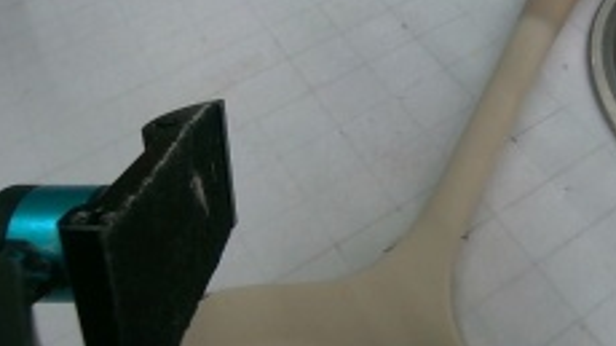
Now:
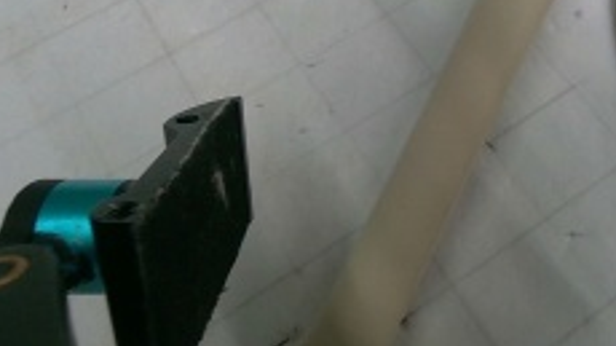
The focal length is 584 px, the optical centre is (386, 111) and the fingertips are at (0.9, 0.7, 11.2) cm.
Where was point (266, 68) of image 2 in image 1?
[372, 98]
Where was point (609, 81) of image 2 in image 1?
[586, 104]
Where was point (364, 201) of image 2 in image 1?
[435, 172]
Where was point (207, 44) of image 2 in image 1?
[335, 85]
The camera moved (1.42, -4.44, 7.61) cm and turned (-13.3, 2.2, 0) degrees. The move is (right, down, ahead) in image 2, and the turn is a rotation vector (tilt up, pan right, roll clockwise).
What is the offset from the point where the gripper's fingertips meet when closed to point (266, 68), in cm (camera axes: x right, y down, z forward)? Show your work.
Match in image 1: (372, 98)
Lens distortion: small
With the camera's turn undone = (372, 98) rotated by (13.3, -2.2, 0) degrees = (349, -41)
Shift in y = -41 − 68 = -109 px
Pixels from centre = -41 − 111 = -152 px
Depth = (focal length × move down − pixels from centre × move ahead) / shift = (584 × (-4.44) − (-152) × 7.61) / (-109) = (-2592.96 − (-1156.72)) / (-109) = -1436.24 / (-109) = 13.2 cm
Right of the camera = (x − centre x) × depth / focal length = (266 − 386) × 13.2 / 584 = -2.7 cm
Down from the camera = (y − centre y) × depth / focal length = (68 − 111) × 13.2 / 584 = -1.0 cm
Offset = (right, down, depth) − fingertips = (-2.7, -1.0, 13.2) − (0.9, 0.7, 11.2) = (-3.6, -1.7, 2.0) cm
Would closing now pinch that exact spot? no
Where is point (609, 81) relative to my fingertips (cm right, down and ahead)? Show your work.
Match in image 1: (586, 104)
Lens distortion: small
With the camera's turn undone = (586, 104) rotated by (13.3, -2.2, 0) degrees = (567, -34)
Shift in y = -34 − 81 = -115 px
Pixels from centre = -34 − 111 = -145 px
Depth = (focal length × move down − pixels from centre × move ahead) / shift = (584 × (-4.44) − (-145) × 7.61) / (-115) = (-2592.96 − (-1103.45)) / (-115) = -1489.51 / (-115) = 13.0 cm
Right of the camera = (x − centre x) × depth / focal length = (609 − 386) × 13.0 / 584 = 5.0 cm
Down from the camera = (y − centre y) × depth / focal length = (81 − 111) × 13.0 / 584 = -0.7 cm
Offset = (right, down, depth) − fingertips = (5.0, -0.7, 13.0) − (0.9, 0.7, 11.2) = (4.1, -1.4, 1.8) cm
Would closing now pinch that exact spot? no
